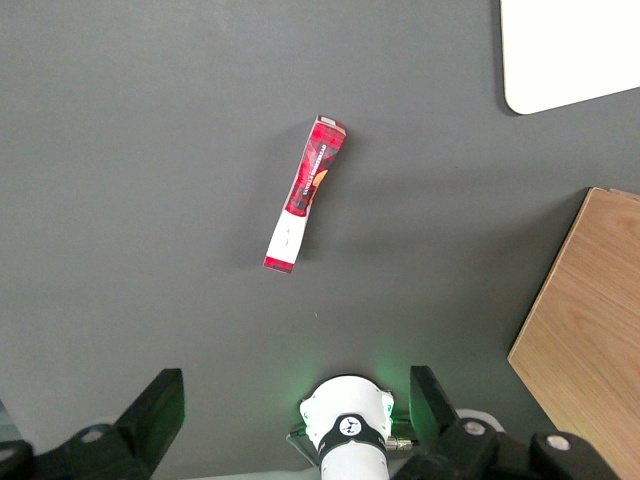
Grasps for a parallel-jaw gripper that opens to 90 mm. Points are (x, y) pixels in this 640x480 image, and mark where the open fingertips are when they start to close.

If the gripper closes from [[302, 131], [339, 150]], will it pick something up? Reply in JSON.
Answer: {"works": false, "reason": "off_balance"}

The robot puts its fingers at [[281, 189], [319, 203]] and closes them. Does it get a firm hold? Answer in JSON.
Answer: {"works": true}

